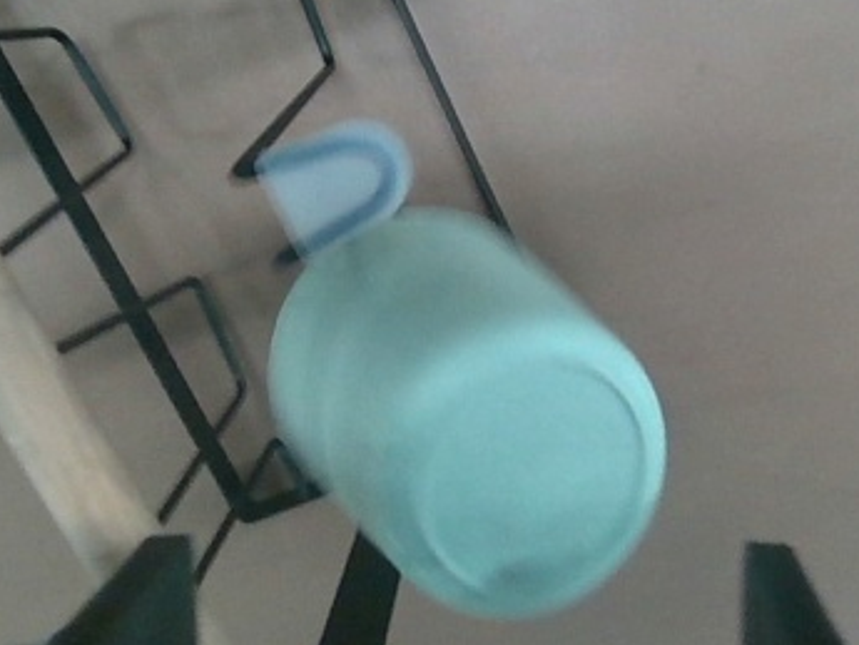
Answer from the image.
the mint cup near (466, 417) in-plane gripper correction: 0 centimetres left, 2 centimetres up
